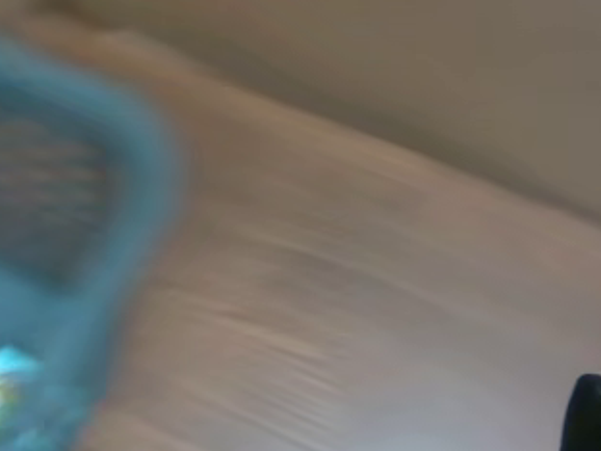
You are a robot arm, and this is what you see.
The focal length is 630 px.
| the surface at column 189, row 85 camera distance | 27.8 inches |
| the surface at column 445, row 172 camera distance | 27.7 inches |
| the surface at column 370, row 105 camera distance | 27.7 inches |
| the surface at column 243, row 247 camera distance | 24.1 inches |
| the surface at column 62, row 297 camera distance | 20.2 inches |
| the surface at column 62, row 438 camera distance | 19.3 inches |
